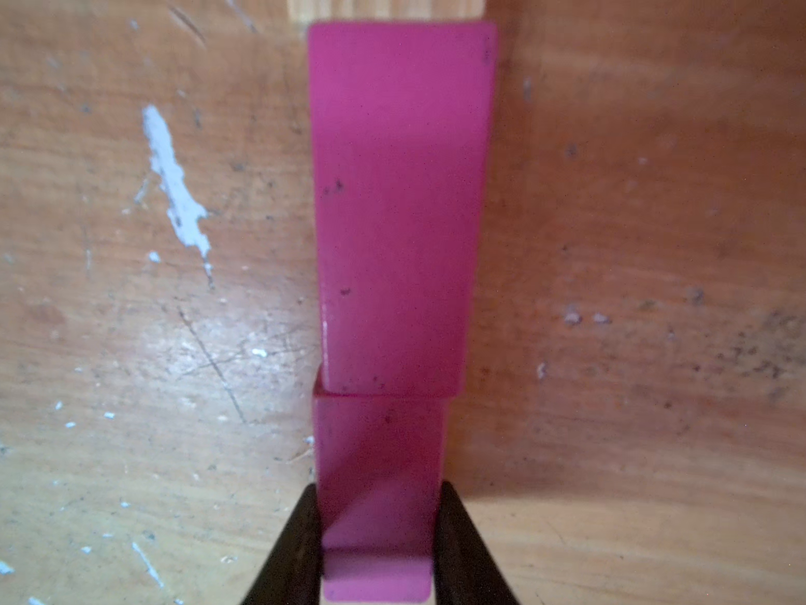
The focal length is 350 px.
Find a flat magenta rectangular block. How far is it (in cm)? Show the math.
Location: (377, 474)
Opposite edges: (317, 496), (437, 503)
Size in the image = sqrt((437 - 317)^2 + (503 - 496)^2) = 120 px
Physical size: about 2.8 cm
Distance = focal length * physical size / size in the image = 350 * 2.8 / 120 = 8.2 cm
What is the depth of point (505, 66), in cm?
6.4
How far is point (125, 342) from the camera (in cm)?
8.7
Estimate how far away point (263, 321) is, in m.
0.083
